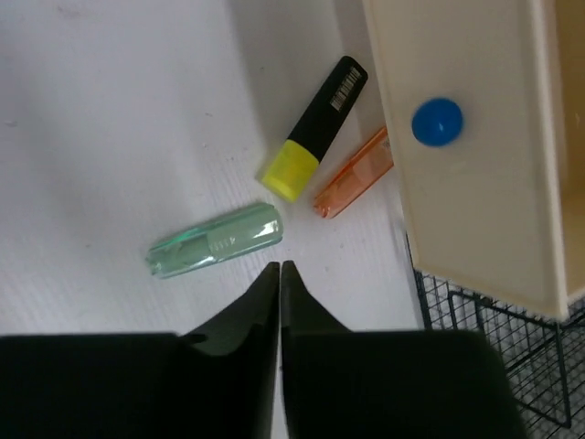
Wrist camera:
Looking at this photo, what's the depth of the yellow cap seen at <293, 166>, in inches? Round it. 9 inches
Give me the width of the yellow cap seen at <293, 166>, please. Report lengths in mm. 25 millimeters
